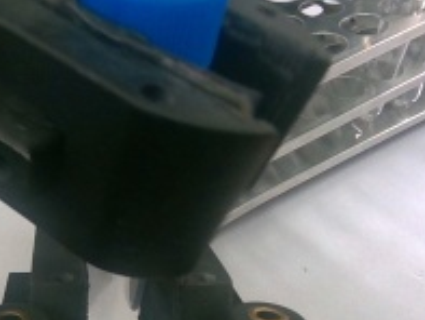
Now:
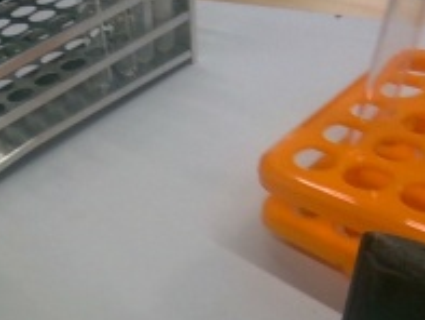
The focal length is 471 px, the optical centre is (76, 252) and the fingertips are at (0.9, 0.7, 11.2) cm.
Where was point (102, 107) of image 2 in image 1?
[362, 153]
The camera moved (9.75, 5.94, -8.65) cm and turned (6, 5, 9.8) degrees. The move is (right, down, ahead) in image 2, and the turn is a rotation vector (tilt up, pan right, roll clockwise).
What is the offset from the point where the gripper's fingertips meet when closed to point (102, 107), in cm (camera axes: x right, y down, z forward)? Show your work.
In image 1: (362, 153)
Lens distortion: small
Corrected for the turn = (362, 153) rotated by (-6, -5, -9.8) degrees = (288, 166)
Parallax in x = 288 - 102 = 186 px
Pixels from centre = 288 - 76 = 212 px
Depth = (focal length * move right - pixels from centre * move ahead) / parallax = (471 * 9.75 - 212 * (-8.65)) / 186 = (4592.25 - (-1833.8)) / 186 = 6426.05 / 186 = 34.5 cm
Right of the camera = (x - centre x) * depth / focal length = (102 - 76) * 34.5 / 471 = 1.9 cm
Down from the camera = (y - centre y) * depth / focal length = (107 - 252) * 34.5 / 471 = -10.6 cm
From the fingertips = (right, down, depth) - fingertips = (1.9, -10.6, 34.5) - (0.9, 0.7, 11.2) = (1.0, -11.3, 23.3) cm
Would the fingertips close on that exact spot? no
